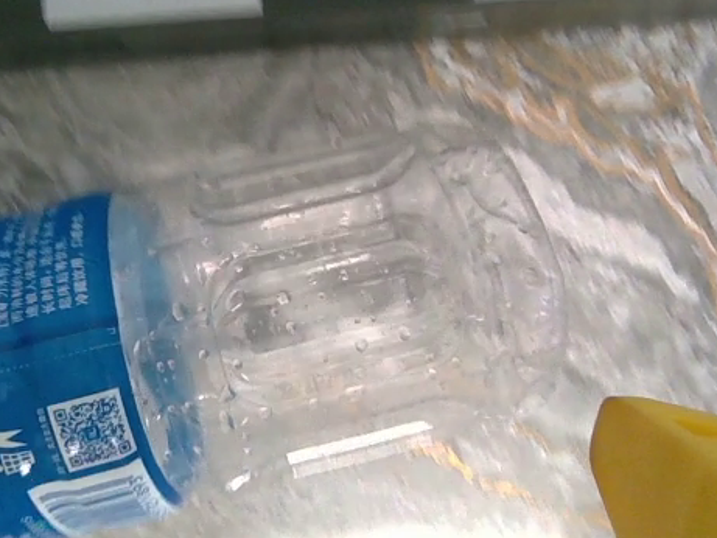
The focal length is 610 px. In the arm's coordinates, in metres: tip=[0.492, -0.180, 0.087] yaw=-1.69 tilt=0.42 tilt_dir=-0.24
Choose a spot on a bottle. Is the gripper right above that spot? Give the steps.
Bottle: at (252, 322)
Spot straight below the gripper: (271, 334)
Error right in the image ~ -0.004 m
Error up in the image ~ 0.003 m
Image right, in the arm's axes = (cos(yaw), sin(yaw)) = (cos(-1.69), sin(-1.69)) = (-0.119, -0.993)
Image up, in the arm's axes = (-sin(yaw), cos(yaw)) = (0.993, -0.119)
Move = error right * image right + error up * image up = -0.004 * (-0.119, -0.993) + 0.003 * (0.993, -0.119) = (0.003, 0.004) m
Target = tip + move = (0.492, -0.180) + (0.003, 0.004) = (0.495, -0.176) m
Distance to move = sqrt(0.003**2 + 0.004**2) = 0.005 m
Lined up (within 0.02 m)? 0.005 < 0.02, so yes
